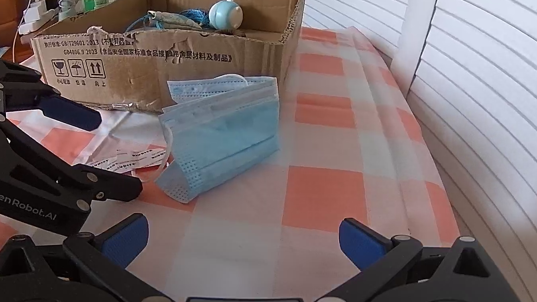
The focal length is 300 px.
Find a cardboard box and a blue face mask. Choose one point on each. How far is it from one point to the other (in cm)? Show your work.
Cardboard box: pixel (143, 62), depth ≈ 22.4 cm
Blue face mask: pixel (223, 131), depth ≈ 19.7 cm
Offset in the image plane ≈ 8.9 cm
Depth offset = 22.4 - 19.7 = 2.7 cm
Total distance = √(offset in the image plane² + depth offset²) = √(8.9² + 2.7²) = 9.3 cm
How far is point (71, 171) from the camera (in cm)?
13.2
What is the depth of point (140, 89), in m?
0.24
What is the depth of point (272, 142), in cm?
21.5
